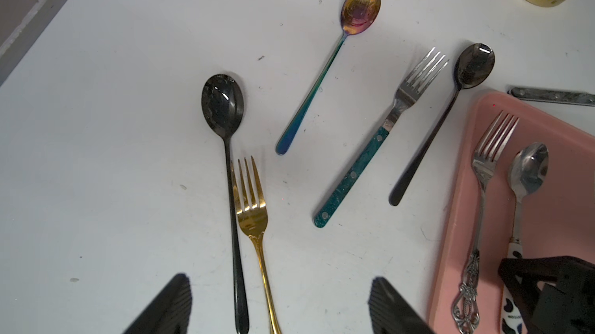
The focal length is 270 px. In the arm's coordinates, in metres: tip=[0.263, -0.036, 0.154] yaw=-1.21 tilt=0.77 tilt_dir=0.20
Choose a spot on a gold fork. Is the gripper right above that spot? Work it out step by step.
Gold fork: pixel (251, 215)
Spot straight below the gripper: (257, 248)
Gap right in the picture ≈ -0.006 m
Gap up in the picture ≈ 0.027 m
Picture right, in the arm's axes = (cos(yaw), sin(yaw)) = (cos(-1.21), sin(-1.21)) = (0.353, -0.936)
Picture up, in the arm's axes = (-sin(yaw), cos(yaw)) = (0.936, 0.353)
Move = gap right × picture right + gap up × picture up = -0.006 × (0.353, -0.936) + 0.027 × (0.936, 0.353) = (0.023, 0.015) m
Goal = tip + move = (0.263, -0.036) + (0.023, 0.015) = (0.286, -0.021) m
Distance to move = √(0.023² + 0.015²) = 0.027 m
Lined up (within 0.02 m)? 0.027 ≥ 0.02, so no
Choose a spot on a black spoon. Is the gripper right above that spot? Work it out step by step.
Black spoon: pixel (474, 66)
Spot straight below the gripper: (257, 248)
Gap right in the picture ≈ 0.242 m
Gap up in the picture ≈ 0.179 m
Picture right, in the arm's axes = (cos(yaw), sin(yaw)) = (cos(-1.21), sin(-1.21)) = (0.353, -0.936)
Picture up, in the arm's axes = (-sin(yaw), cos(yaw)) = (0.936, 0.353)
Move = gap right × picture right + gap up × picture up = 0.242 × (0.353, -0.936) + 0.179 × (0.936, 0.353) = (0.253, -0.163) m
Goal = tip + move = (0.263, -0.036) + (0.253, -0.163) = (0.516, -0.199) m
Distance to move = √(0.253² + (-0.163)²) = 0.301 m
Lined up (within 0.02 m)? 0.301 ≥ 0.02, so no
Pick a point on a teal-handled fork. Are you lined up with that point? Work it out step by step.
Teal-handled fork: pixel (419, 79)
Spot straight below the gripper: (257, 248)
Gap right in the picture ≈ 0.183 m
Gap up in the picture ≈ 0.168 m
Picture right, in the arm's axes = (cos(yaw), sin(yaw)) = (cos(-1.21), sin(-1.21)) = (0.353, -0.936)
Picture up, in the arm's axes = (-sin(yaw), cos(yaw)) = (0.936, 0.353)
Move = gap right × picture right + gap up × picture up = 0.183 × (0.353, -0.936) + 0.168 × (0.936, 0.353) = (0.222, -0.112) m
Goal = tip + move = (0.263, -0.036) + (0.222, -0.112) = (0.485, -0.148) m
Distance to move = √(0.222² + (-0.112)²) = 0.249 m
Lined up (within 0.02 m)? 0.249 ≥ 0.02, so no
